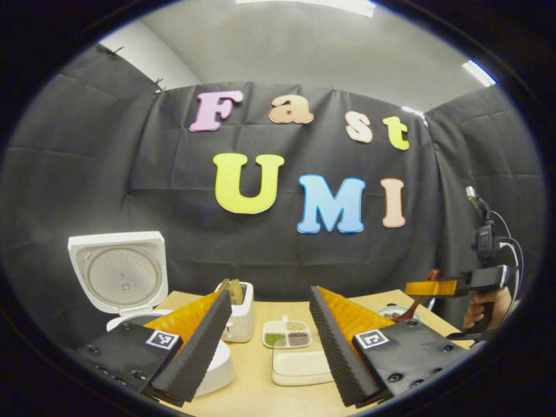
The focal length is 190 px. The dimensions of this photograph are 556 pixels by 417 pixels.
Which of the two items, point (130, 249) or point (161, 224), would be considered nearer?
point (130, 249)

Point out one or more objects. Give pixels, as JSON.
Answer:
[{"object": "clear rice container", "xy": [302, 366]}]

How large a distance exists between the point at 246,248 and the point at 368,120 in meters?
1.141

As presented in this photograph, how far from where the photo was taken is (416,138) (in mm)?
945

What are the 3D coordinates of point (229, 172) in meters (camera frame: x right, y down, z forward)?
(-0.243, -0.205, 0.894)

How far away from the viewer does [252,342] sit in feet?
1.573

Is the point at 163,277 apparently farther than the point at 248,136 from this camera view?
No

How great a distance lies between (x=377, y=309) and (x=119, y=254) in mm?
1018

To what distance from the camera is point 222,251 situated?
0.890 metres

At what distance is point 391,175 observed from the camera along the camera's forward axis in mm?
959

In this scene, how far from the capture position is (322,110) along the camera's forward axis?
936mm

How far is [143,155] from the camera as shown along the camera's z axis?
0.819 meters

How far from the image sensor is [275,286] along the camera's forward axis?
0.910 meters

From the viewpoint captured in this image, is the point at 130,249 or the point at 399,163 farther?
the point at 399,163

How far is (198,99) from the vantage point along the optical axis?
0.881 metres

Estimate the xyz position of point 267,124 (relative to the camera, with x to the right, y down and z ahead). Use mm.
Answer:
(-55, -521, 916)

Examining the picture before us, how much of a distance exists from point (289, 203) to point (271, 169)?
0.215 m

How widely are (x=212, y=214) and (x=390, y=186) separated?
101.2cm
